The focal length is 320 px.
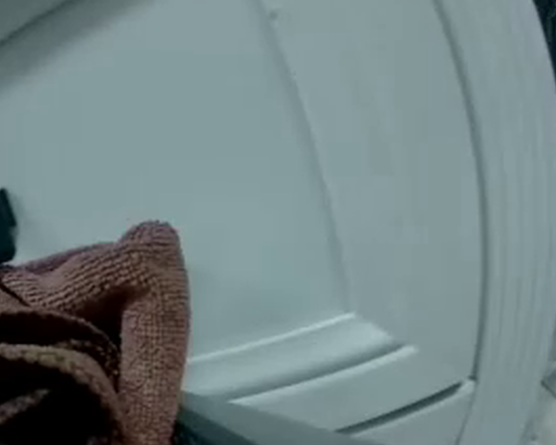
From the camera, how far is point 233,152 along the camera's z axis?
89 mm

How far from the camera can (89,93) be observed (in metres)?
0.074

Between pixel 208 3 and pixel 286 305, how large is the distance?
0.302ft

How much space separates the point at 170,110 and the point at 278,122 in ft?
0.097

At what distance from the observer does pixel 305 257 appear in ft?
0.336

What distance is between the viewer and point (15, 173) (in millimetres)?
73

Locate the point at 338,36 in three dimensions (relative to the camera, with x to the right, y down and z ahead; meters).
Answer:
(0.020, -0.049, 0.086)

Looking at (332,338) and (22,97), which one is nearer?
(22,97)

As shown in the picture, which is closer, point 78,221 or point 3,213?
point 3,213

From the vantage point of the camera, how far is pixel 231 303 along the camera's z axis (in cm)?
10.1

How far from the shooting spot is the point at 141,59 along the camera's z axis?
0.076 m

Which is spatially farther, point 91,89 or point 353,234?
point 353,234

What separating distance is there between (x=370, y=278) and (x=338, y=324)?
18 millimetres

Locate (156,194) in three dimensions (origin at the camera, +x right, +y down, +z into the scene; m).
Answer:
(-0.034, -0.008, 0.086)

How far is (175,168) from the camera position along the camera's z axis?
86 mm

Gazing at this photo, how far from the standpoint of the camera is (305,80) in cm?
8.7

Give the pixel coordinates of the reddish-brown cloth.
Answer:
[82, 355]

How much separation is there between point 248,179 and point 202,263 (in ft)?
0.094
